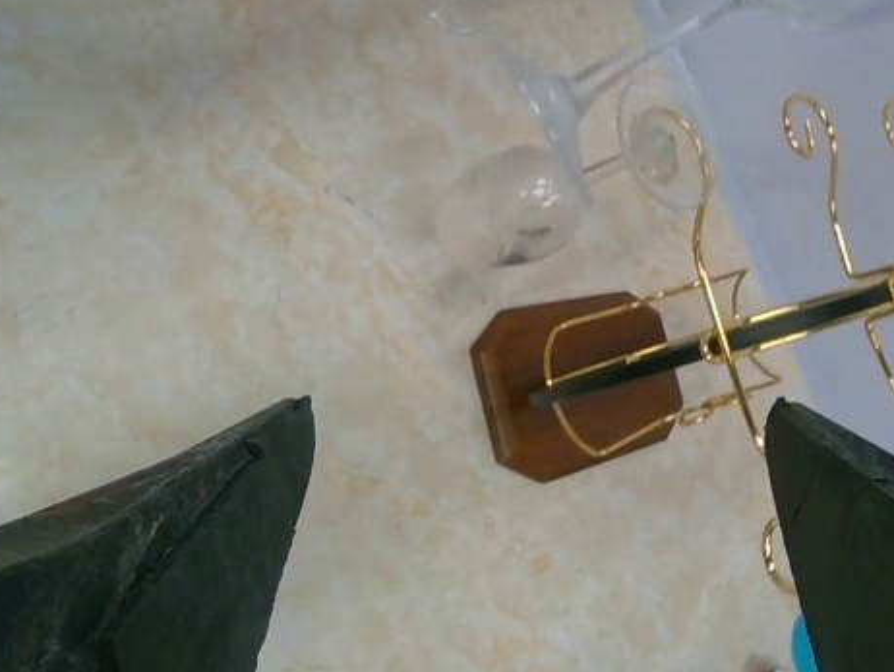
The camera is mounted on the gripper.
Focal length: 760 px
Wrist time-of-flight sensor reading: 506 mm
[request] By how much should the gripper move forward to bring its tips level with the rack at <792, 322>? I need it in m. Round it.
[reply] Around 0.16 meters.
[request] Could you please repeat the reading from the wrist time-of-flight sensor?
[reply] It reads 506 mm.
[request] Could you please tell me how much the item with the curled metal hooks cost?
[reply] I'm sorry, but the photo doesn't show what it cost, so I can't tell.
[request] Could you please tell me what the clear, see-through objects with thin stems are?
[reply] They appear to be stemmed glasses, such as wine glasses.
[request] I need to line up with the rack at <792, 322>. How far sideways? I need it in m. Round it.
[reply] Right 0.12 meters.
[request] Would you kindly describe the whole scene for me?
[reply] A stand with a wooden base and curled gold-coloured wire hooks is on a mottled beige surface, with clear stemmed glasses near it. Two dark gripper fingers reach in from the lower left and lower right. A pale bluish-white area is visible at the upper right, and a bit of something bright blue shows at the lower right edge.
